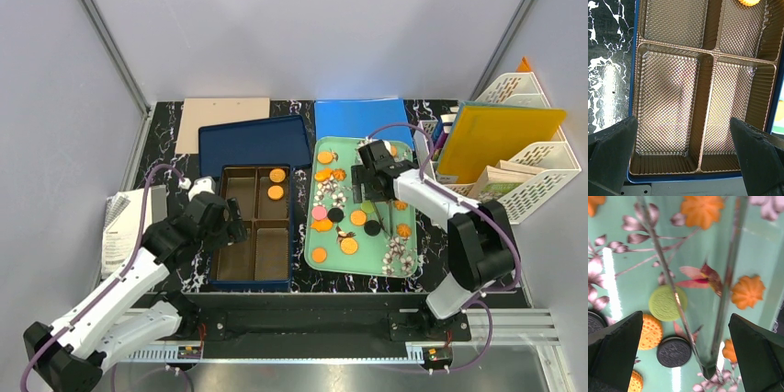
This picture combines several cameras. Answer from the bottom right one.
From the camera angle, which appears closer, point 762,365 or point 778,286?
point 762,365

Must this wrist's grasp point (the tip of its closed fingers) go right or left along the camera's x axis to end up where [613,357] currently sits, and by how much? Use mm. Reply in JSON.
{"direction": "left", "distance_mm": 41}

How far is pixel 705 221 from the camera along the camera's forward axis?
0.529 ft

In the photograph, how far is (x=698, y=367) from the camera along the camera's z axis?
232 millimetres

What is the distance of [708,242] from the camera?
173 millimetres

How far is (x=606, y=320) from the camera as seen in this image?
19.2 cm

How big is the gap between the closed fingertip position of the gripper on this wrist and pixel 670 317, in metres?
0.046

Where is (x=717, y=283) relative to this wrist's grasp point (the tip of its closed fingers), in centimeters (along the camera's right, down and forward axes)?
(3.8, -3.3, 4.1)

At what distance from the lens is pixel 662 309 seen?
186 mm

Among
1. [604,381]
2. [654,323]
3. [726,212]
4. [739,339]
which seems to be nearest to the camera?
[604,381]

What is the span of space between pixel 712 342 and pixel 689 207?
0.167m

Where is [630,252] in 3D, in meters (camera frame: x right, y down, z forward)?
(-0.059, -0.044, 0.168)

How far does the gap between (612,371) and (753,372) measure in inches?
3.27

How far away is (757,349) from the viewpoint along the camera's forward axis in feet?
0.293

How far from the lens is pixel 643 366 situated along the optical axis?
8.71 inches

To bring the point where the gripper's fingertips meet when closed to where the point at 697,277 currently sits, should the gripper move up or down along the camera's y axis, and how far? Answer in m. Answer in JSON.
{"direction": "up", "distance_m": 0.040}

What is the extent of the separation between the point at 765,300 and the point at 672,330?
0.412 ft

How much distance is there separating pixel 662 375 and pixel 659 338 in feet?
0.242

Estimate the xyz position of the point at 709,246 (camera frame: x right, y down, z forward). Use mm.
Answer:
(26, -52, 174)

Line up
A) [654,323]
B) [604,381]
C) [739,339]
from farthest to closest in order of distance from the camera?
[654,323] → [739,339] → [604,381]

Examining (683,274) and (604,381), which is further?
(683,274)

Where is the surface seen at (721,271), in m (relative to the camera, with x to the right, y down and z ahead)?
(0.041, -0.026, 0.185)

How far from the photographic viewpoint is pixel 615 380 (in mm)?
94

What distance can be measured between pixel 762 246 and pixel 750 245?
1.4 cm

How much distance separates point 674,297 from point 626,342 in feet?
0.273

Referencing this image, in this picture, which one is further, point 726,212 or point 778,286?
point 778,286

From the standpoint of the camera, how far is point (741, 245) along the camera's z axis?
6.98 inches
